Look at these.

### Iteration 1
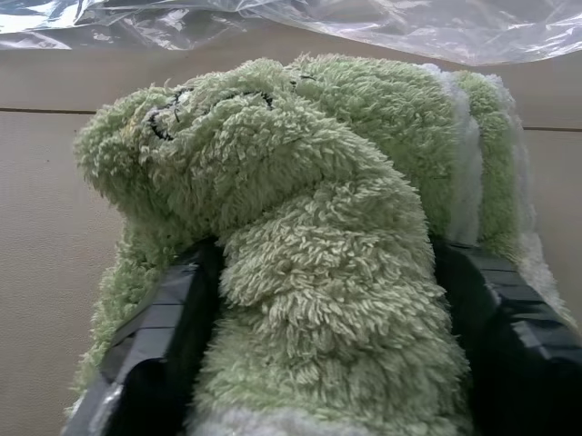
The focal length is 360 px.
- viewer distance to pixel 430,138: 91mm.
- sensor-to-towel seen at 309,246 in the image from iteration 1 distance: 70mm.

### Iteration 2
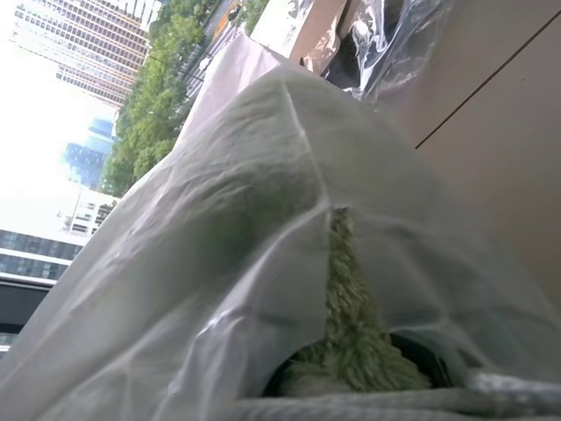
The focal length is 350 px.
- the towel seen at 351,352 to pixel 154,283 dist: 40mm.
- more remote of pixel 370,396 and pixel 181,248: Pixel 181,248.

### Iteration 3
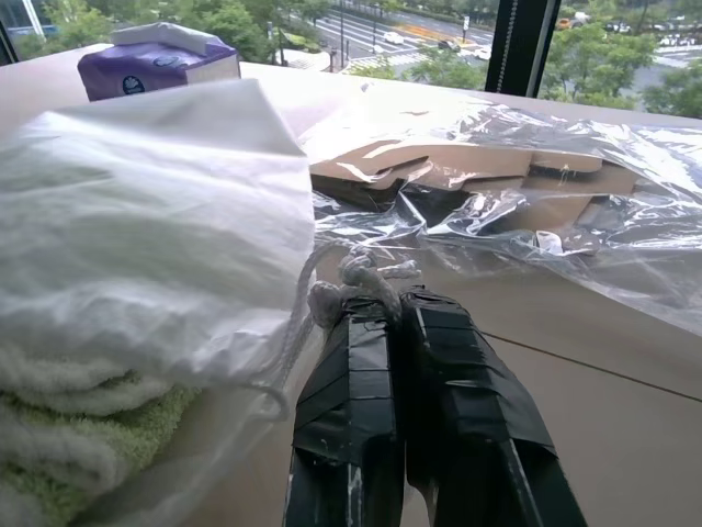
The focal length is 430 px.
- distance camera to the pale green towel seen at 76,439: 108mm.
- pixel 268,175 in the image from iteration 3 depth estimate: 171mm.
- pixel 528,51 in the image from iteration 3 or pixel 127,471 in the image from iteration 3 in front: Pixel 127,471 in the image from iteration 3.
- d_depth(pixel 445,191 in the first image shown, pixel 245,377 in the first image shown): 30mm.
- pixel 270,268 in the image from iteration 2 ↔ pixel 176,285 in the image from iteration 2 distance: 21mm.
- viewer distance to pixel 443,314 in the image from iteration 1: 68mm.
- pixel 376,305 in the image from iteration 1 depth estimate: 63mm.
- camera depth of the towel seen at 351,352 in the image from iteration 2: 58mm.
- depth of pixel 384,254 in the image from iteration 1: 69mm.
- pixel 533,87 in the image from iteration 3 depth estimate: 765mm.
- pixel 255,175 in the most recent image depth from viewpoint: 168mm.
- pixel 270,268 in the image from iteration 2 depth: 62mm.
